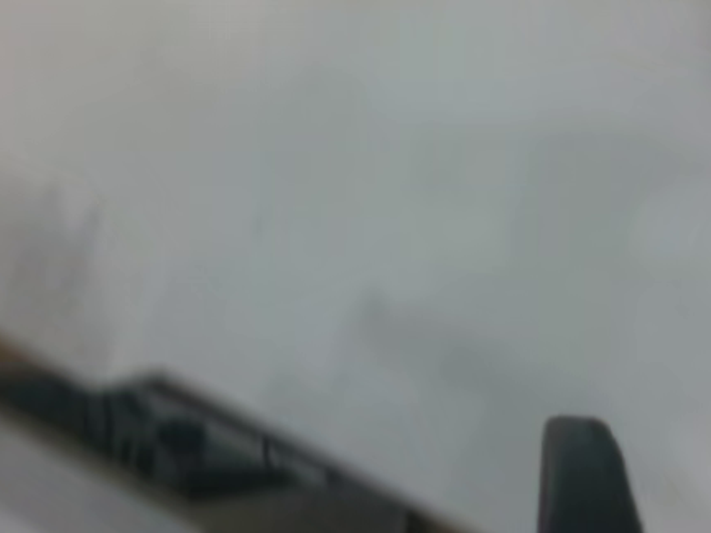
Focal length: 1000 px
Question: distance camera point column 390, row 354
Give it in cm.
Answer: Approximately 44.8 centimetres.

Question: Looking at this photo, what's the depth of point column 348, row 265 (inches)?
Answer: Approximately 18.4 inches.

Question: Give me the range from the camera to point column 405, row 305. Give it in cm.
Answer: Approximately 44.5 centimetres.

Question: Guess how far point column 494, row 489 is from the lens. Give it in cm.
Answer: Approximately 41.0 centimetres.

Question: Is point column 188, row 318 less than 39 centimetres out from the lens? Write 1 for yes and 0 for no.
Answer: 0

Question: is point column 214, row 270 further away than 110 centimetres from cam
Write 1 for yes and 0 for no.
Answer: 0

